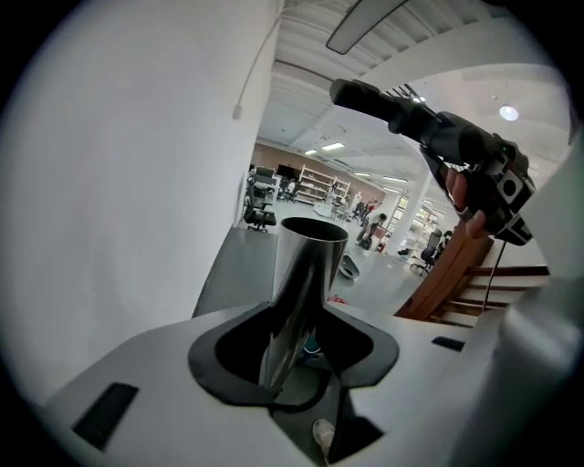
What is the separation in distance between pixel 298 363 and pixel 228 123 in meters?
1.635

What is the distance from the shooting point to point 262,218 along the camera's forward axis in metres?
2.261

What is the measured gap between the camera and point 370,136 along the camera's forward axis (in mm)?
2763

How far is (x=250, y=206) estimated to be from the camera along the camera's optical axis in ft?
7.374

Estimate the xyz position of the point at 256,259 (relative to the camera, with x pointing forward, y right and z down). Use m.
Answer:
(1.615, -0.408, 0.262)

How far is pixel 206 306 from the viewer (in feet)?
2.924

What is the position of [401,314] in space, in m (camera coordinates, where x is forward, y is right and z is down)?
(0.644, 0.666, 0.465)

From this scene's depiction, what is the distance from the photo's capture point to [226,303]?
3.234 ft

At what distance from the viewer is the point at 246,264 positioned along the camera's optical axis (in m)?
1.474

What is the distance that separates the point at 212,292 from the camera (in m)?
1.018

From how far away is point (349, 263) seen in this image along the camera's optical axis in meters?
2.009

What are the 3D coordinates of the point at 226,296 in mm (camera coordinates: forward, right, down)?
(1037, -532, 492)

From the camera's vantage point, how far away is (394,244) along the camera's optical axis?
3.059 metres
